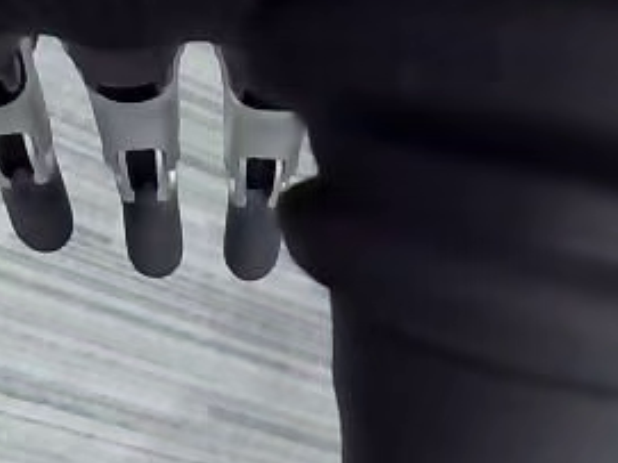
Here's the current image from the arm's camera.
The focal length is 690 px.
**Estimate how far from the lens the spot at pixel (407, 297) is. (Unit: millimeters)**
65

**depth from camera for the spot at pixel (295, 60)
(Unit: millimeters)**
66

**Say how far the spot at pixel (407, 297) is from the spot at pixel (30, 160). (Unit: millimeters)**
118

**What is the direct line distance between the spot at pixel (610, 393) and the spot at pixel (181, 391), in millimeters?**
620

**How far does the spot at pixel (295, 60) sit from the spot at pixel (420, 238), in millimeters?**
20

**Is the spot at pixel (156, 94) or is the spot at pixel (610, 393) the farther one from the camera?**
spot at pixel (156, 94)

